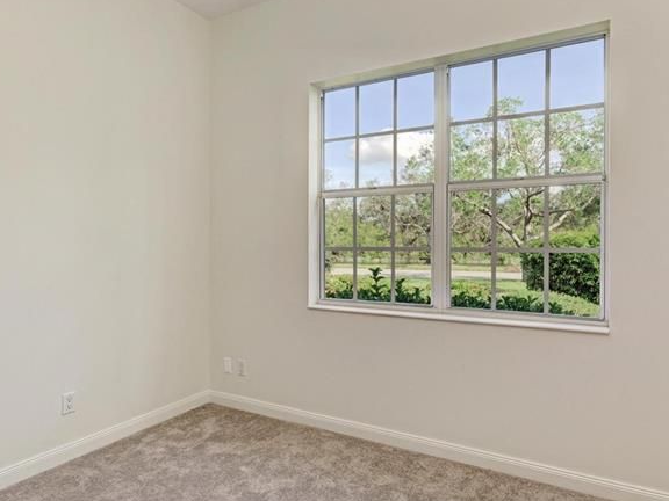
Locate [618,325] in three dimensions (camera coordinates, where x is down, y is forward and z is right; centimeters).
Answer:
(35, 210, 134)

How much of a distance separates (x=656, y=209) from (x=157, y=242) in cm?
294

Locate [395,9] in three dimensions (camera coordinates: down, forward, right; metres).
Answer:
(-1.44, 2.74, 0.38)

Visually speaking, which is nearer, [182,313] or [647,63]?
[647,63]

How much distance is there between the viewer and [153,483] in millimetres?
2464

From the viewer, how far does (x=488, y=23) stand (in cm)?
243

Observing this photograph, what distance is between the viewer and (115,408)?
3029 millimetres

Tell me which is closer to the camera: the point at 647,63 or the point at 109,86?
the point at 647,63

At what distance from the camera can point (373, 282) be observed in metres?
3.04

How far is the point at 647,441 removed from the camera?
2.05m

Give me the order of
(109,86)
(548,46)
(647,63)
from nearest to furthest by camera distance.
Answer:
(647,63), (548,46), (109,86)

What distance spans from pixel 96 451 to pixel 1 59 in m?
2.17

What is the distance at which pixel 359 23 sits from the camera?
2.88m

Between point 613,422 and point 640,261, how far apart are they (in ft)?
2.52

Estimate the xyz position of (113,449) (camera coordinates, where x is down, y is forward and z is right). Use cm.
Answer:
(116, 289, -127)

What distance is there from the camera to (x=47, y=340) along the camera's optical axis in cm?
269

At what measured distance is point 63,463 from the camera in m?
2.72

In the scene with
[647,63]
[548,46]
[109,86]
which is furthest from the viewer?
[109,86]

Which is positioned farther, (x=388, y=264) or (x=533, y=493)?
(x=388, y=264)

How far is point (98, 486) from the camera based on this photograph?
245cm

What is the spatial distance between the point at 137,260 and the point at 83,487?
4.31 feet

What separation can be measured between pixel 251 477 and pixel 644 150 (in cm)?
249

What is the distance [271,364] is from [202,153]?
1629 millimetres
